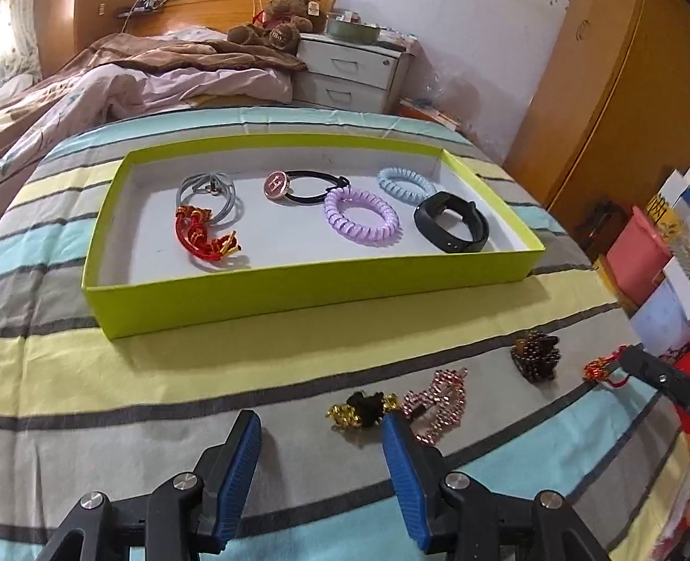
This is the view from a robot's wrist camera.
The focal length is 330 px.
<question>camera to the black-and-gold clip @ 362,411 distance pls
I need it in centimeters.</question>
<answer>12.1 centimeters</answer>
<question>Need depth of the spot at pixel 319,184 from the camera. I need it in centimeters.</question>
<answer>25.2 centimeters</answer>
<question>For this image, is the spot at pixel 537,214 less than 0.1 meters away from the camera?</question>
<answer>no</answer>
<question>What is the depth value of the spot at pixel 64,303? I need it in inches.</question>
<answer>5.1 inches</answer>
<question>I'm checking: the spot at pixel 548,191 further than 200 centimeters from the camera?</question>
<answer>no</answer>
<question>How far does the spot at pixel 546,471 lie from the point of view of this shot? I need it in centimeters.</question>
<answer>12.4 centimeters</answer>
